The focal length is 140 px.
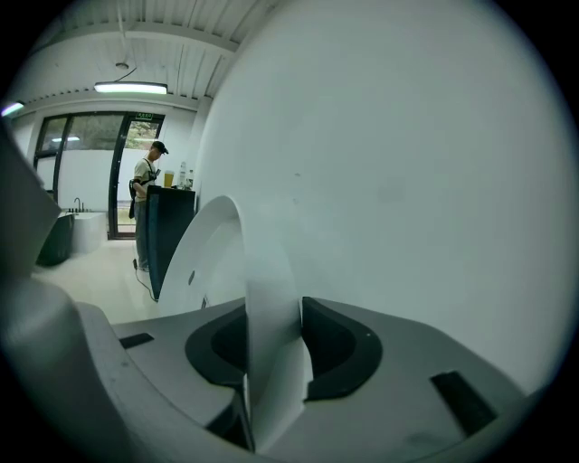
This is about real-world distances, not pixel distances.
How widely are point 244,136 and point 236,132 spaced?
0.100m

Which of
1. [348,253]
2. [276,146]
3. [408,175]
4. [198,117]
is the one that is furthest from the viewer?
[198,117]

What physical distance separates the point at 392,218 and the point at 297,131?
0.142m

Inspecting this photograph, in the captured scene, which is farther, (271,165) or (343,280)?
(271,165)

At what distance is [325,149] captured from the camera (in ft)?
0.376

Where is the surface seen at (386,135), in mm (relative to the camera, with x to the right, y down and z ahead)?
(72, -67, 72)

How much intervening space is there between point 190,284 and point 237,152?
32.9 cm

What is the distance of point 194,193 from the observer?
99.7 centimetres

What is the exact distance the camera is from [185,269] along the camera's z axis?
234mm

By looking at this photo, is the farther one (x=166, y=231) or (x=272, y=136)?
(x=166, y=231)

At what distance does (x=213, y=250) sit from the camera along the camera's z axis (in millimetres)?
208

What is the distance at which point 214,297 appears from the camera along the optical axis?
18.5 centimetres

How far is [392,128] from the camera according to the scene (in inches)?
2.68

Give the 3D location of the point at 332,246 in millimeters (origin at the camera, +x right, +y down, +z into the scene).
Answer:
(39, 14, 110)

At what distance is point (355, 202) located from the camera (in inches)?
3.74

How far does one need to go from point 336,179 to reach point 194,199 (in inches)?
48.51

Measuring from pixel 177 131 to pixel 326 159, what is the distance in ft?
10.580

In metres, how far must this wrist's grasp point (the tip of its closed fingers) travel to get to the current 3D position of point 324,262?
0.048

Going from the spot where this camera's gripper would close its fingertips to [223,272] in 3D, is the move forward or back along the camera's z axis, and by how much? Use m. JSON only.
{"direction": "forward", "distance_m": 0.076}

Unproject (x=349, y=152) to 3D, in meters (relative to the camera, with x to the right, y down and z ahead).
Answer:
(0.052, -0.062, 0.096)

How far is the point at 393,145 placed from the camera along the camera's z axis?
70mm

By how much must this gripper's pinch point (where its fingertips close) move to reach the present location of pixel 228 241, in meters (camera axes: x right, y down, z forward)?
(-0.074, -0.035, 0.080)

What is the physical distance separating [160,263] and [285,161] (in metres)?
1.376

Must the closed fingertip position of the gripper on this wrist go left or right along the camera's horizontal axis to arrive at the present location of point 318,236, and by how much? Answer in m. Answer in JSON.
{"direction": "right", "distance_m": 0.037}

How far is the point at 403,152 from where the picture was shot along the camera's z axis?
0.066 meters

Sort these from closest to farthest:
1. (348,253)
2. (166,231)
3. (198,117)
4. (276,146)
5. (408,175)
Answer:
(408,175) < (348,253) < (276,146) < (166,231) < (198,117)

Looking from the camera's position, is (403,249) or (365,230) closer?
(403,249)
